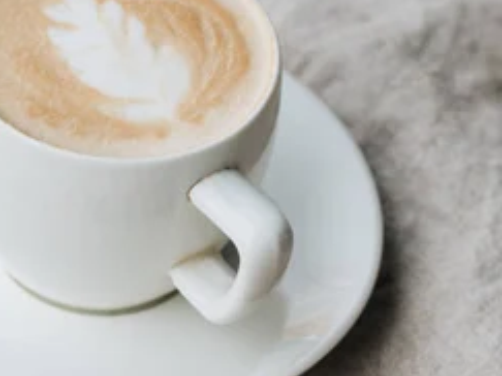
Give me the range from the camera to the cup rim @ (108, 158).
The distance from the camera to the cup rim @ (108, 158) comes out to 52.3 cm.
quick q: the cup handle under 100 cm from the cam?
yes
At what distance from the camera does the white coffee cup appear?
Along the camera's viewing axis, the white coffee cup is 52.8 cm out.
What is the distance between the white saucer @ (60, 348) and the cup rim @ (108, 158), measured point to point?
Going straight from the white saucer @ (60, 348) to the cup rim @ (108, 158) covers 6.4 cm.
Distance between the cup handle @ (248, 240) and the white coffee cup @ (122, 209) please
Measured point to point, the cup handle @ (248, 240) and the white coffee cup @ (122, 209) are 3.4 cm apart.
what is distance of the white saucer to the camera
The white saucer has a depth from the camera of 55.9 cm.
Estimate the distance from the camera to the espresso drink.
The z-distance from the camera to the espresso drink is 55.1 cm.
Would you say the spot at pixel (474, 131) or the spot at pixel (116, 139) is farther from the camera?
Comparing the spot at pixel (474, 131) with the spot at pixel (116, 139), the object at greater depth is the spot at pixel (474, 131).
